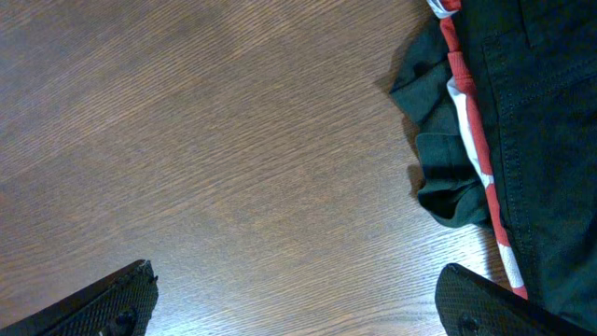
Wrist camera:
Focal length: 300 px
Determine the distance from the point at [203, 157] to the point at [261, 142].
A) 9.4 centimetres
B) 5.5 centimetres
B)
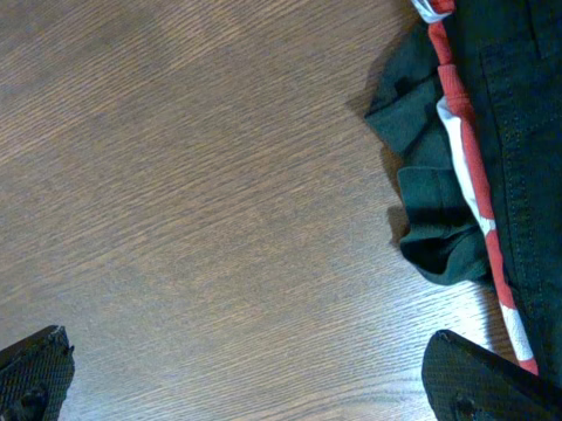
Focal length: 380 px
Determine the distance from the point at [130, 195] to the point at [433, 326].
A) 23.1 centimetres
B) 14.3 centimetres
A)
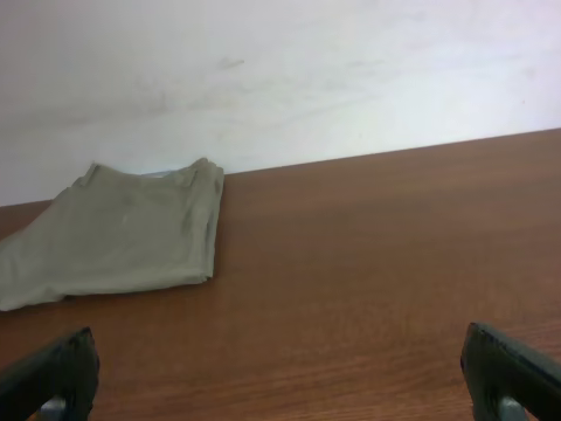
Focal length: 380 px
Determine the distance from the point at [456, 76] to the point at [164, 32].
A) 25.4 centimetres
B) 125.1 centimetres
C) 43.2 centimetres
D) 73.5 centimetres
C)
